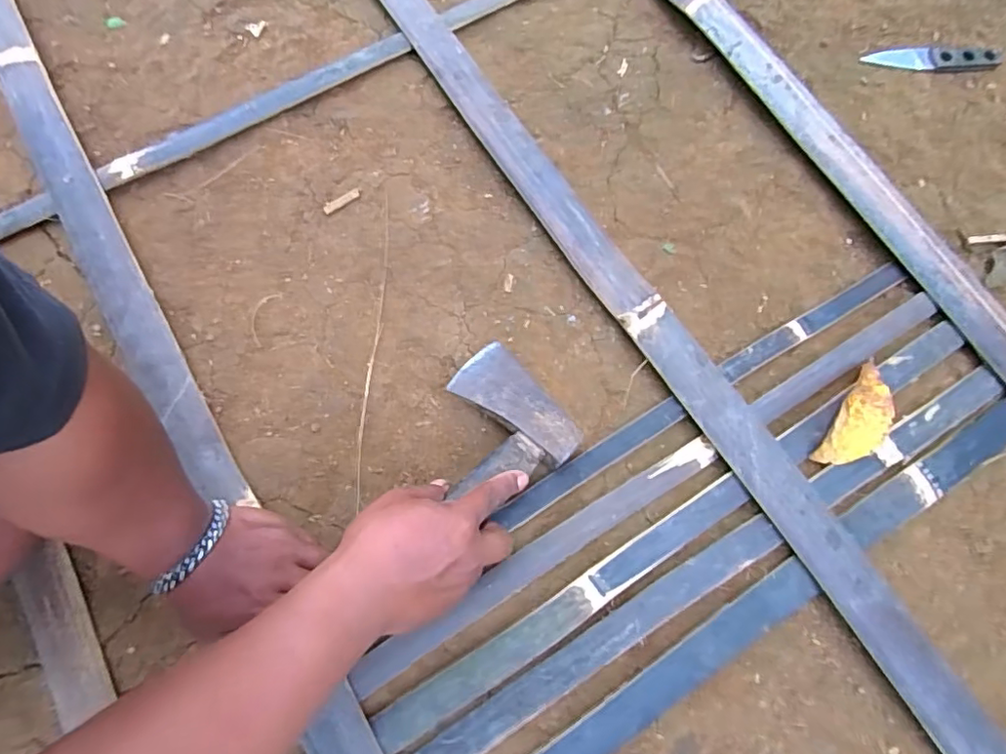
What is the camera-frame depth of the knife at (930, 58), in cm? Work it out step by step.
Opposite edges: (861, 57), (1001, 62)
True size across the view ≈ 16.3 cm
Apparent size = √((1001 - 861)² + (62 - 57)²) = 140 px
Focal length ≈ 560 px
Depth = focal length · true size / apparent size = 560 · 16.3 / 140 = 65.2 cm
